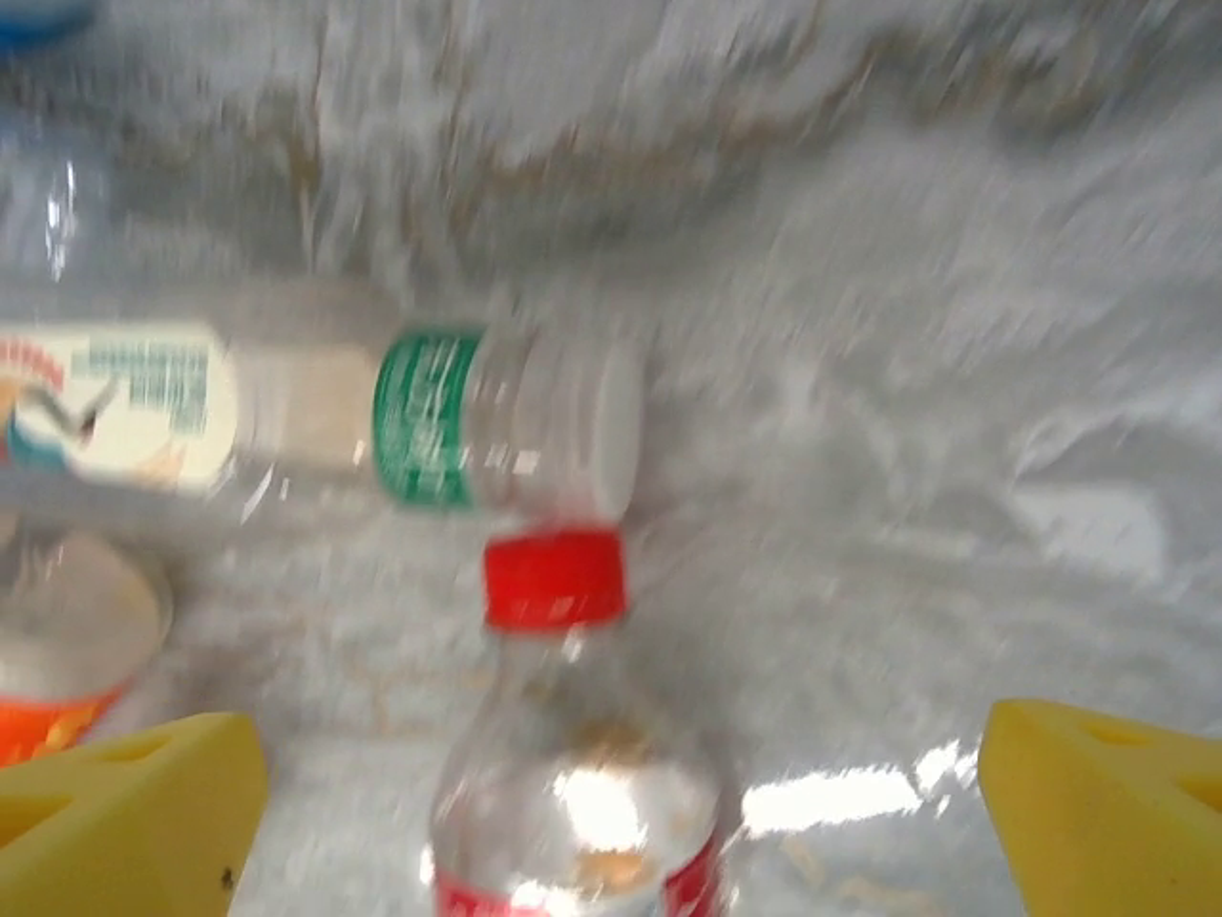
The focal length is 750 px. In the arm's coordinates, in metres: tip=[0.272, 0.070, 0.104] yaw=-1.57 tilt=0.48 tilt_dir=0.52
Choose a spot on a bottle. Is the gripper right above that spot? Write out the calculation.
Bottle: pixel (210, 409)
Going straight down, the gripper lands at: (715, 593)
Error right in the picture ≈ -0.090 m
Error up in the picture ≈ 0.045 m
Picture right, in the arm's axes = (cos(yaw), sin(yaw)) = (cos(-1.57), sin(-1.57)) = (0.001, -1.000)
Picture up, in the arm's axes = (-sin(yaw), cos(yaw)) = (1.000, 0.001)
Move = error right × picture right + error up × picture up = -0.090 × (0.001, -1.000) + 0.045 × (1.000, 0.001) = (0.045, 0.090) m
Goal = tip + move = (0.272, 0.070) + (0.045, 0.090) = (0.317, 0.160) m
Length of the move = √(0.045² + 0.090²) = 0.101 m
Lined up (within 0.02 m)? 0.101 ≥ 0.02, so no
